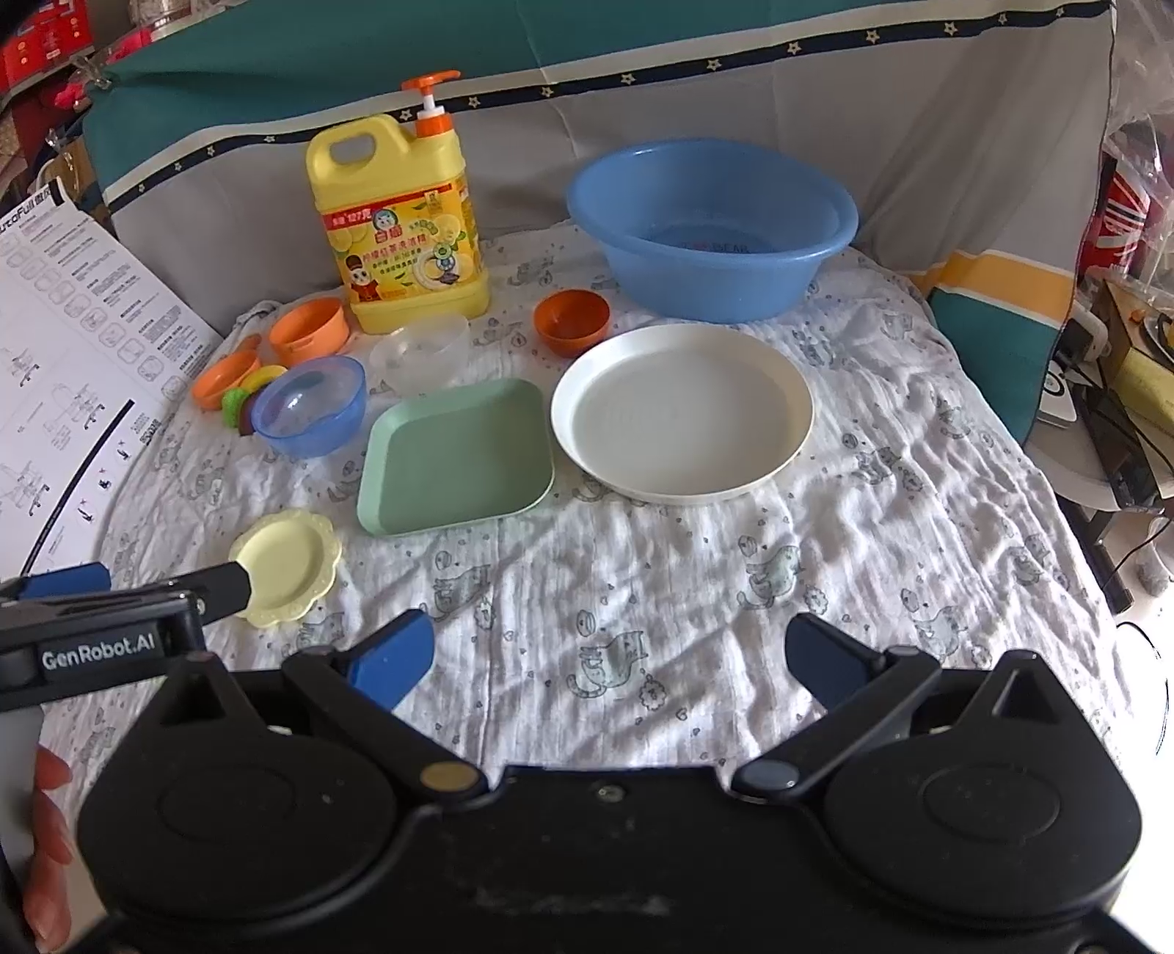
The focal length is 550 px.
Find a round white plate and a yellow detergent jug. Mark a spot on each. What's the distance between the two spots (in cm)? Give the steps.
Round white plate: at (683, 412), depth ≈ 40.5 cm
Yellow detergent jug: at (400, 221), depth ≈ 44.0 cm
Difference in the image plane ≈ 31.4 cm
Depth difference = 44.0 - 40.5 = 3.5 cm
Total distance = sqrt(difference in the image plane^2 + depth difference^2) = sqrt(31.4^2 + 3.5^2) = 31.6 cm
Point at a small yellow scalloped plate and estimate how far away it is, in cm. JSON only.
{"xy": [288, 567], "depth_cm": 33.7}
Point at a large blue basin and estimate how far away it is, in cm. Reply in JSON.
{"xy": [709, 228], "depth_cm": 57.9}
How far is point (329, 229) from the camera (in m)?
0.442
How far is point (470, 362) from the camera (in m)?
0.469
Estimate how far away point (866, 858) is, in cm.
3.9
